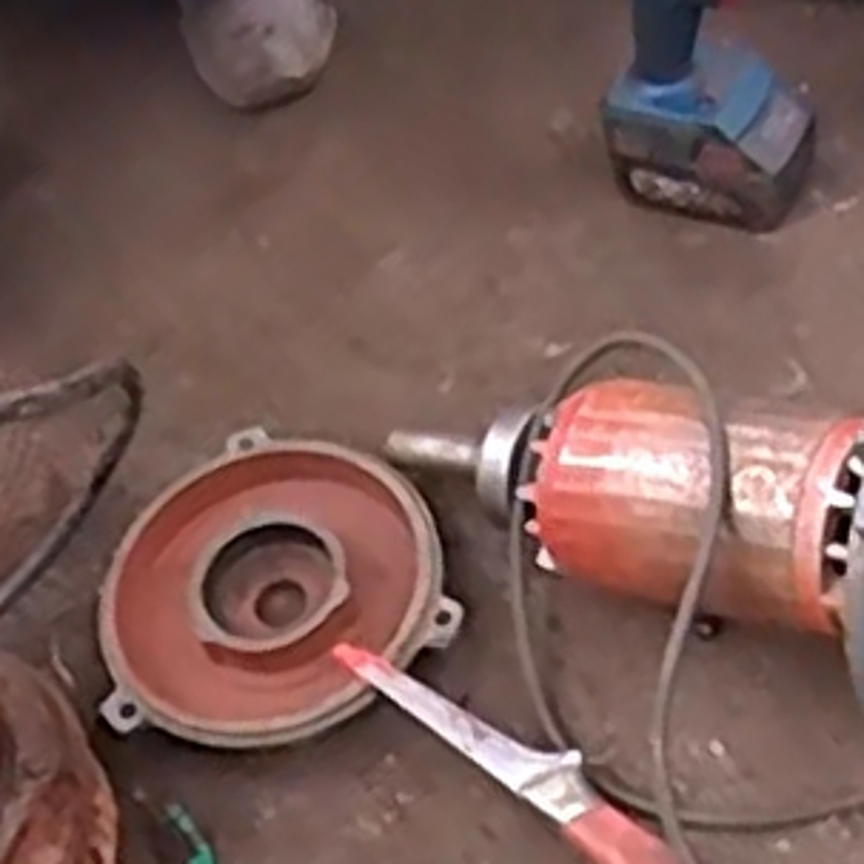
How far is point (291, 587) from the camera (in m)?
0.897
